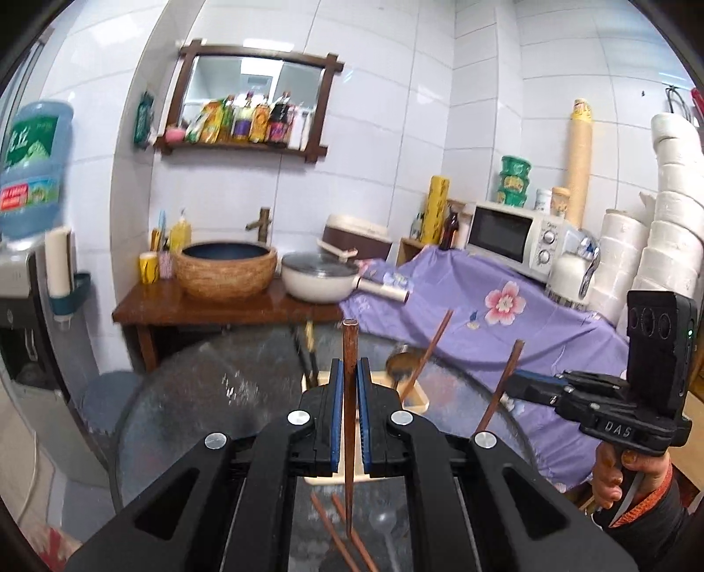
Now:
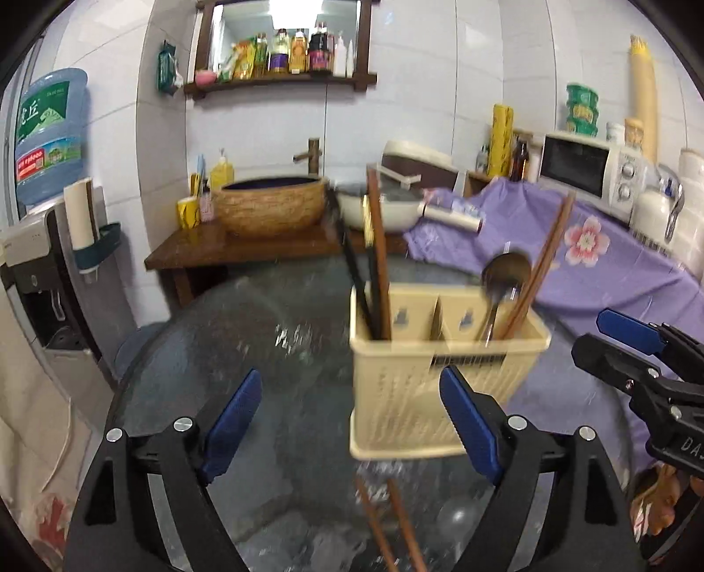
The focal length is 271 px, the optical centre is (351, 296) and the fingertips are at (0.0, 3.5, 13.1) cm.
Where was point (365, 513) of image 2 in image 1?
[323, 526]
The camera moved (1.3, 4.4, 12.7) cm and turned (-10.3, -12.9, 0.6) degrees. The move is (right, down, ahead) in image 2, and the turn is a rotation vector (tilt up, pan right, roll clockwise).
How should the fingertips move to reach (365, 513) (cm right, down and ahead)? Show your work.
In image 1: (323, 526)
Lens distortion: too large to triangulate
Depth by eye ≈ 18.4 cm
Right of the camera ≈ 1.2 cm
Down from the camera ≈ 19.5 cm
Offset = (right, down, depth) - fingertips = (1.2, 19.5, 18.4) - (0.0, 3.5, 13.1) = (1.2, 16.0, 5.3) cm
Between the fingers? no
